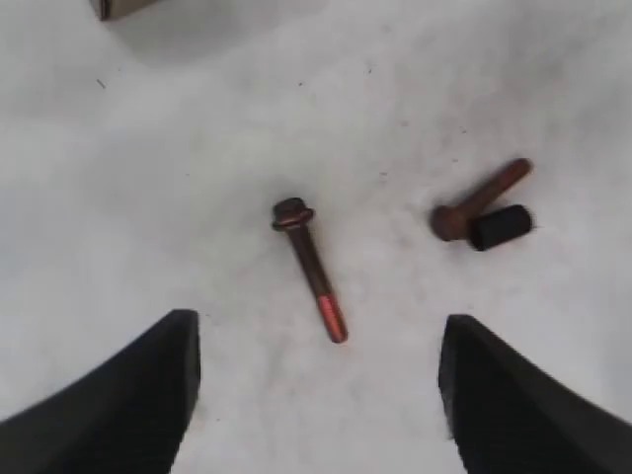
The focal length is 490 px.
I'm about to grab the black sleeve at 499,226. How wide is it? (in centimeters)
approximately 1.8 centimeters

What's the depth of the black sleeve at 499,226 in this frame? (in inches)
approximately 10.1 inches

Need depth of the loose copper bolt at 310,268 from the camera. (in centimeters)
approximately 22.9 centimeters

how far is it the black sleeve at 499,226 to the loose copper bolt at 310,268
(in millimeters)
approximately 104 millimeters

